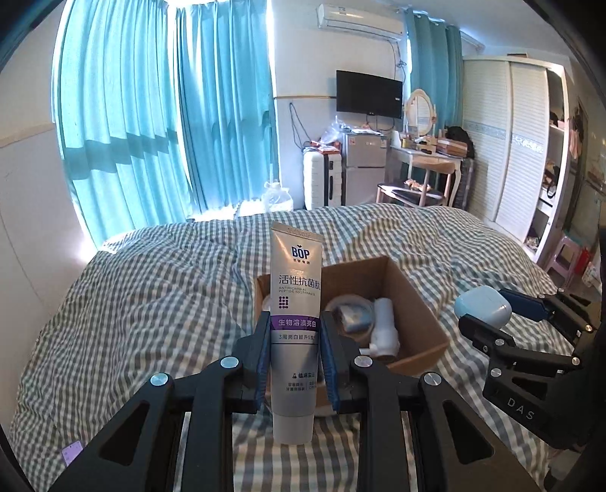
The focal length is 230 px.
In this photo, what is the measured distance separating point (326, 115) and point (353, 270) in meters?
2.102

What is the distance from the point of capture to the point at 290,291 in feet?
0.370

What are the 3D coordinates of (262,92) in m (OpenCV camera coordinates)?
(-0.303, -1.602, 1.803)

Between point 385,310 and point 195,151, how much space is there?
2.280 meters

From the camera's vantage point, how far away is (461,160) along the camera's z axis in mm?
1833

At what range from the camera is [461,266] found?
0.443 m

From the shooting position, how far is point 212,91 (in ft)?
5.536

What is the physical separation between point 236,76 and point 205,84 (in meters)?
0.312

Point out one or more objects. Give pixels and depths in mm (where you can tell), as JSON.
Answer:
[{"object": "white bottle", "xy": [382, 322], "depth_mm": 327}, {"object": "grey toothpaste tube", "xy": [295, 303], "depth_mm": 111}, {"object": "suitcase", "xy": [321, 178], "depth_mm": 1874}, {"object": "fridge", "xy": [363, 170], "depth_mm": 1902}, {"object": "open cardboard box", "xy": [416, 303], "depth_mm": 286}, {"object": "purple slip", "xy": [72, 452]}]

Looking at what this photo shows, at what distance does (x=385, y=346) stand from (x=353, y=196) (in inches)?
75.48

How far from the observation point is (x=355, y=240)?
1.798ft

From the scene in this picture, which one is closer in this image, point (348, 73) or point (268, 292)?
point (268, 292)

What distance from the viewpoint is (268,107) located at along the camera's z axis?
190.4 cm

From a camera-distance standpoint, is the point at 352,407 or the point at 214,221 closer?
the point at 352,407

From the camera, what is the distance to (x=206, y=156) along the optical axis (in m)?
2.033

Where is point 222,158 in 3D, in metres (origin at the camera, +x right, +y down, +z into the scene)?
(-0.712, -1.006, 2.087)

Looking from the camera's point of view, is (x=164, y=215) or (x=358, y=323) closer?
(x=358, y=323)

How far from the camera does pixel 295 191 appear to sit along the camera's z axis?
2.327 meters
